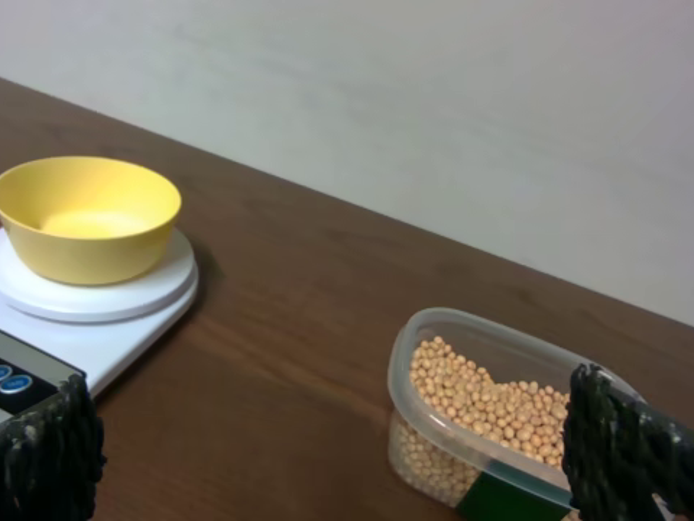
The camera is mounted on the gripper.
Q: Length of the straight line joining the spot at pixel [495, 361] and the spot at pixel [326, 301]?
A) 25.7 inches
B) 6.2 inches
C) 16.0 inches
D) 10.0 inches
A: B
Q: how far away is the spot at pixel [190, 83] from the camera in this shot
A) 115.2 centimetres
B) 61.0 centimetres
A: B
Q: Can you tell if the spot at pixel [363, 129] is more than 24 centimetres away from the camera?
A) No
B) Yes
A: B
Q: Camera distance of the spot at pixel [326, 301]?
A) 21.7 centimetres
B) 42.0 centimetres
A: B
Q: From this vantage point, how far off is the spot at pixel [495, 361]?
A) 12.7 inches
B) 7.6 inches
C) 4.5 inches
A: A
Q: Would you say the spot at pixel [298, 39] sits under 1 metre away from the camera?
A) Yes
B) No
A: A
